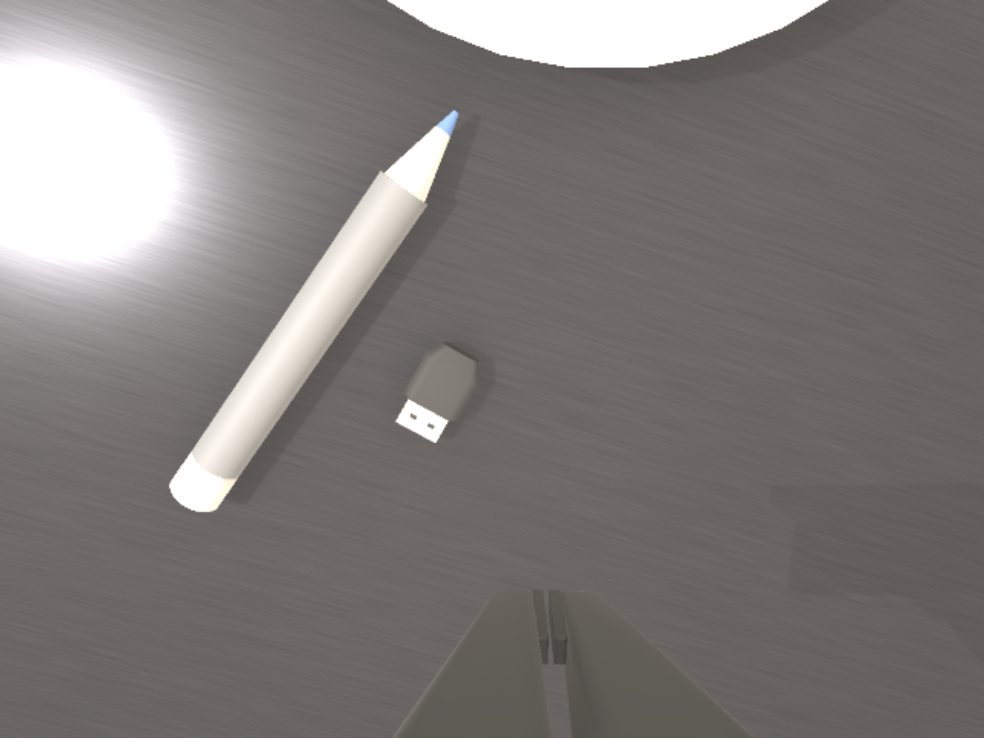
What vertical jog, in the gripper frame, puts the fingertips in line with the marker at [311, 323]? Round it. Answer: A correction of 4 centimeters up.
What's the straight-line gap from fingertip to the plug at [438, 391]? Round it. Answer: 10 centimeters in a straight line.
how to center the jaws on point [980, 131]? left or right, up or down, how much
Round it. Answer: The move is 13 centimeters right and 9 centimeters up.
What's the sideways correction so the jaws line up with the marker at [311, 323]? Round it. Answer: 6 centimeters left to line up with the marker at [311, 323].
